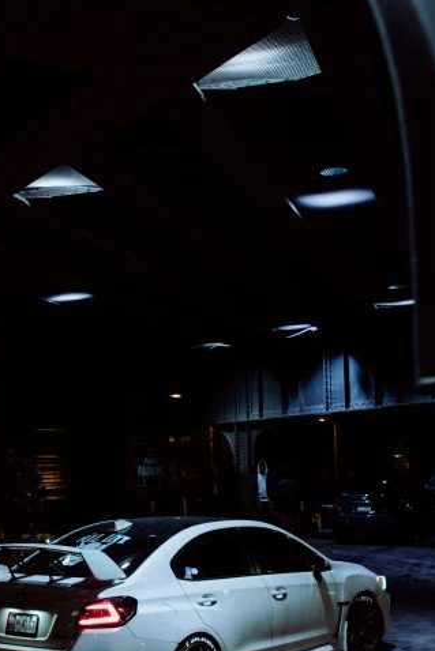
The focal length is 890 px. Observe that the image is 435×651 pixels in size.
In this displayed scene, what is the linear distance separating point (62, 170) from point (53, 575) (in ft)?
21.7

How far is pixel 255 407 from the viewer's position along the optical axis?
97.9ft

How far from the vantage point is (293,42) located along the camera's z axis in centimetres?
895

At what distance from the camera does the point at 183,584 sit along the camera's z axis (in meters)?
7.62

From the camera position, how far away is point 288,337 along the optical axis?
2810 centimetres

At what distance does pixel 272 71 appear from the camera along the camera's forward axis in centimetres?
960

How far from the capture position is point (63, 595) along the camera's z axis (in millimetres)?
7071

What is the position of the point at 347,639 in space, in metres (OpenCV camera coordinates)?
(1.43, 3.46, 9.60)

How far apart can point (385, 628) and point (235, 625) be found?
9.73 feet

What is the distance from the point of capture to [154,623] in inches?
280

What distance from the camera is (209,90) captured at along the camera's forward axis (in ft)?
33.3

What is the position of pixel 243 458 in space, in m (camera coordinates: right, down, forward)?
(0.90, 4.65, 30.86)

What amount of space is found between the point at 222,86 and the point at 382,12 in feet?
26.5

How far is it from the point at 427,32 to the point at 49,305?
2131 centimetres

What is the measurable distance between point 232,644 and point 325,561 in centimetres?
202

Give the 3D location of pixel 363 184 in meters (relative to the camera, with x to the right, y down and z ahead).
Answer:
(2.16, -2.08, 13.42)

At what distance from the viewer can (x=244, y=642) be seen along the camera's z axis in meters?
8.02
